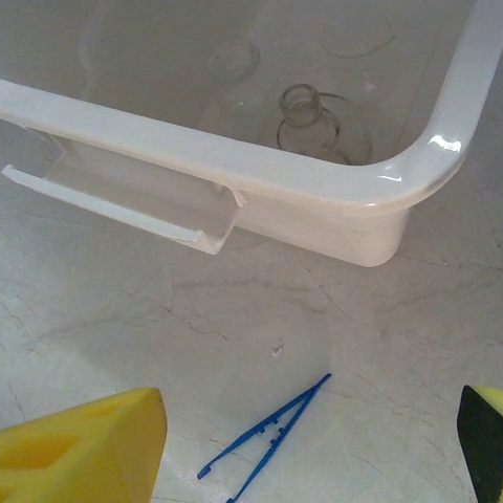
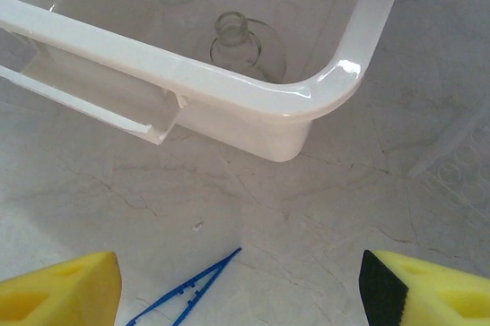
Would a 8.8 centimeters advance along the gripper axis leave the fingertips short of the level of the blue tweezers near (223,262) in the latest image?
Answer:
yes
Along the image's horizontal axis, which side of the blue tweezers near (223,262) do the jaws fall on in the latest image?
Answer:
right
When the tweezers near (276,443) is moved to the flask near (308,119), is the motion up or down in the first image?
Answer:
up
